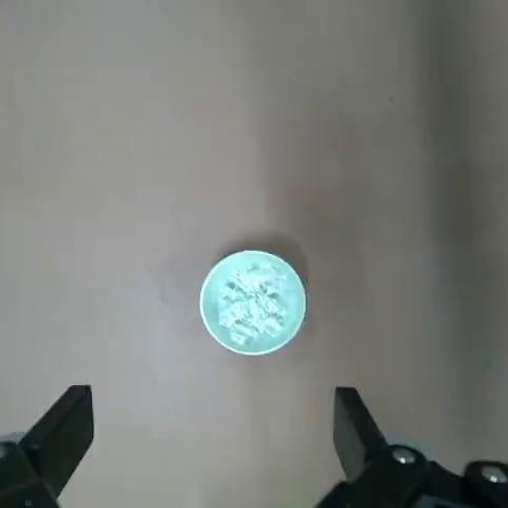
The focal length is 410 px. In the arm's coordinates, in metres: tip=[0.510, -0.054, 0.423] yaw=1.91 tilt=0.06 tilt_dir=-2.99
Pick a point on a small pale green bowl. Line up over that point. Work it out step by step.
Small pale green bowl: pixel (293, 296)
Going straight down, the gripper lands at: (233, 276)
Gap right in the image ≈ 0.080 m
Gap up in the image ≈ -0.027 m
Image right, in the arm's axes = (cos(yaw), sin(yaw)) = (cos(1.91), sin(1.91)) = (-0.333, 0.943)
Image up, in the arm's axes = (-sin(yaw), cos(yaw)) = (-0.943, -0.333)
Move = gap right * image right + gap up * image up = 0.080 * (-0.333, 0.943) + (-0.027) * (-0.943, -0.333) = (-0.001, 0.084) m
New position = tip + move = (0.510, -0.054) + (-0.001, 0.084) = (0.509, 0.030) m
Length of the move = sqrt((-0.001)^2 + 0.084^2) = 0.084 m
Lined up already (within 0.02 m)? 0.084 >= 0.02, so no
